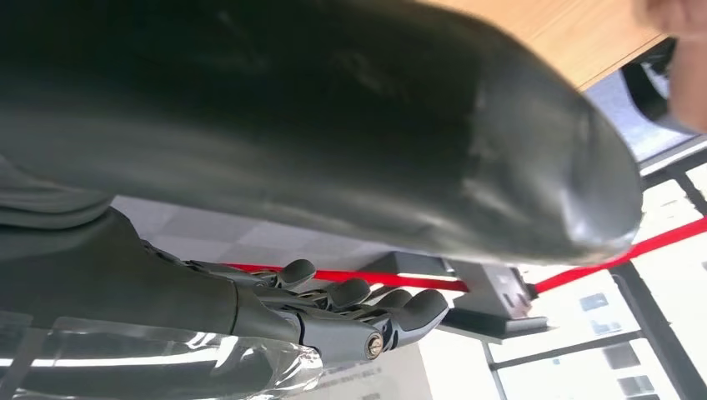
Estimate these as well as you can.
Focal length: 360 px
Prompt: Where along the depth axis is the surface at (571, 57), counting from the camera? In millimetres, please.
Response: Somewhere near 475 millimetres.

